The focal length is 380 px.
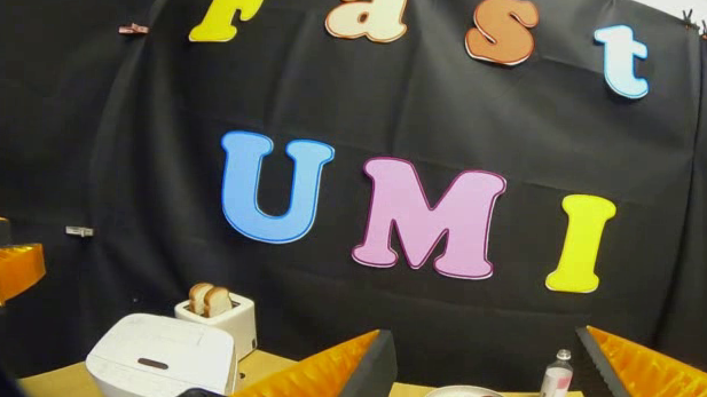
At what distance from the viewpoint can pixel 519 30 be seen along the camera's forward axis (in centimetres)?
89.2

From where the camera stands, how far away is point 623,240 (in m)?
0.79

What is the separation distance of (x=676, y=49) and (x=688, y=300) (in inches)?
38.83

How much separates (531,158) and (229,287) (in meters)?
0.94

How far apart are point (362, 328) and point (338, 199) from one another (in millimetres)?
390

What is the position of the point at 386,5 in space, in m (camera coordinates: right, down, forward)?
(0.054, -0.642, 0.950)

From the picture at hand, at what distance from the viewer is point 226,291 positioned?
2.777 ft

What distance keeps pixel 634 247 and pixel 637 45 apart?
76.1 cm

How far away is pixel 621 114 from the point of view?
0.81 m

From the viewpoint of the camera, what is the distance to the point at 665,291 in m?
0.74

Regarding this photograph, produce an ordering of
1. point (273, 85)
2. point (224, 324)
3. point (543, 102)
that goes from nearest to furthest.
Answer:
point (224, 324) < point (543, 102) < point (273, 85)

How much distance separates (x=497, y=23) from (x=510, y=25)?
0.04 metres

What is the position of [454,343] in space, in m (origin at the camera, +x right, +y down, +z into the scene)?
(0.233, 0.441, 0.876)

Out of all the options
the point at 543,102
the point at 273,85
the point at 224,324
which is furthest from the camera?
the point at 273,85

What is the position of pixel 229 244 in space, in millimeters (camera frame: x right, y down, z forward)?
(-364, 148, 999)

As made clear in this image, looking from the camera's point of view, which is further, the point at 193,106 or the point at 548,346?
the point at 193,106

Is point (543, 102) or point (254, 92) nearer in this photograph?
point (543, 102)

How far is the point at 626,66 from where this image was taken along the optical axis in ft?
2.69

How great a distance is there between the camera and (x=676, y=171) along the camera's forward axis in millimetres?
760

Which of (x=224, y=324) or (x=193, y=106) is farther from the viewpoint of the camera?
(x=193, y=106)

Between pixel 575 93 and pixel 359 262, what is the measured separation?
2.619 ft

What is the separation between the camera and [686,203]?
0.75 m

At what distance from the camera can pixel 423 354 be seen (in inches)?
35.16
